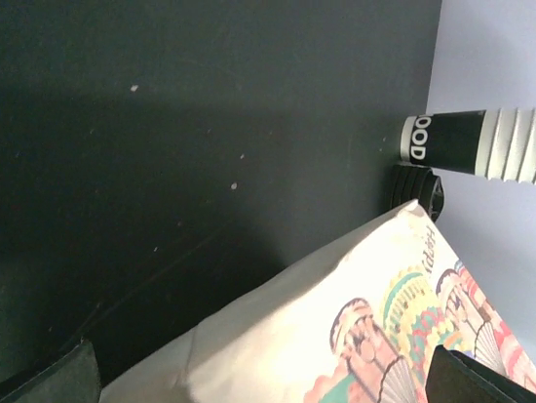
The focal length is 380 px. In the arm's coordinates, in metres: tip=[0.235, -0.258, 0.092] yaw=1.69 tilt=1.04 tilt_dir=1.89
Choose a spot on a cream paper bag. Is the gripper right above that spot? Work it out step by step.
Cream paper bag: pixel (313, 395)
Where the gripper would land: (67, 294)
Offset right in the image ~ 0.015 m
Offset up in the image ~ -0.015 m
Image right, in the arm's axes = (cos(yaw), sin(yaw)) = (cos(1.69), sin(1.69)) = (-0.119, 0.993)
Image up, in the arm's axes = (-sin(yaw), cos(yaw)) = (-0.993, -0.119)
Move = offset right * image right + offset up * image up = 0.015 * (-0.119, 0.993) + (-0.015) * (-0.993, -0.119) = (0.013, 0.017) m
Goal = tip + move = (0.235, -0.258) + (0.013, 0.017) = (0.248, -0.241) m
Distance to move = sqrt(0.013**2 + 0.017**2) = 0.021 m
Lined up (within 0.02 m)? 0.021 >= 0.02, so no
